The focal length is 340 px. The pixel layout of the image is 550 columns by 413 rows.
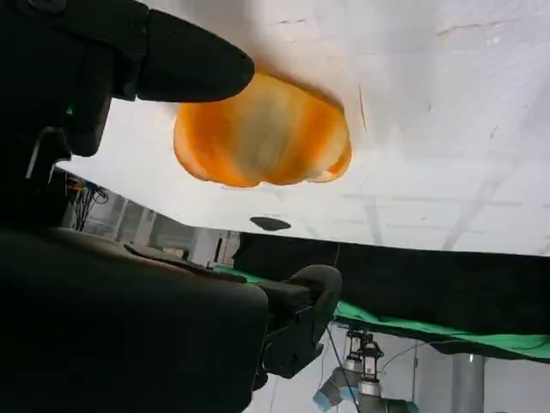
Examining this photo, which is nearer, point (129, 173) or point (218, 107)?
point (218, 107)

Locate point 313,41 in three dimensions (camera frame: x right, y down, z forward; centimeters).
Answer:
(1.6, -7.1, 14.2)

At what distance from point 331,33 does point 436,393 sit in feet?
5.608

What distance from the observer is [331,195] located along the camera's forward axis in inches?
12.99

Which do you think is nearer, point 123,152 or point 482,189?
point 482,189

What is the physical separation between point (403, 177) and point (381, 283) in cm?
56.2

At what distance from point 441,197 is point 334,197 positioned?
0.311 ft

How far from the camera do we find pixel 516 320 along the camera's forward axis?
2.194 feet

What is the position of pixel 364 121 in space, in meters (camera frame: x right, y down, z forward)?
(0.052, -0.051, 0.196)

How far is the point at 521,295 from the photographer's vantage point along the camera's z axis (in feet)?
2.225

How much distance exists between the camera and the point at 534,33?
11.9 cm

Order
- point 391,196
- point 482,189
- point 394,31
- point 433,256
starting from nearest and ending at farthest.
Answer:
1. point 394,31
2. point 482,189
3. point 391,196
4. point 433,256

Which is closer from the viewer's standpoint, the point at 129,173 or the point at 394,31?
the point at 394,31

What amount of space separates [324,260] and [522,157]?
0.610 meters

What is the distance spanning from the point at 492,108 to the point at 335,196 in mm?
179

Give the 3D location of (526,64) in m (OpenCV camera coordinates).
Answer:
(0.099, -0.058, 0.132)

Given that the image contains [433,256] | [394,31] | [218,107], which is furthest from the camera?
[433,256]

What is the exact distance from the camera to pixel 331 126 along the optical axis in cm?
17.4

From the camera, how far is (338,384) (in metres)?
1.544

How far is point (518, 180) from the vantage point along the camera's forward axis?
0.746ft

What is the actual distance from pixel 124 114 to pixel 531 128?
9.83 inches

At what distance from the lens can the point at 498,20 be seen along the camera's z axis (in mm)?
116

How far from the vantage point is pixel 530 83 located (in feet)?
0.464
